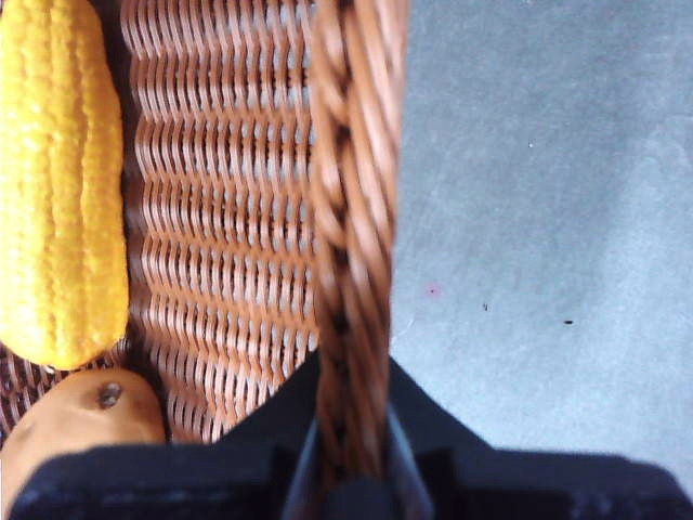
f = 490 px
In this image, point (409, 281) is behind point (369, 361) by roughly 10 in.
Looking at point (434, 475) and point (458, 151), the camera sits closer to point (434, 475).
In the depth comparison of point (233, 381) and point (560, 385), the closer one is point (233, 381).
The z-distance from the camera to point (564, 316) is 13 in.
The distance of point (560, 385) from point (434, 475) is about 12 in.
In the real scene, point (233, 381) and point (369, 361) are separated by 5 in, point to point.
The distance from point (458, 151) to point (409, 281) is 4 in.
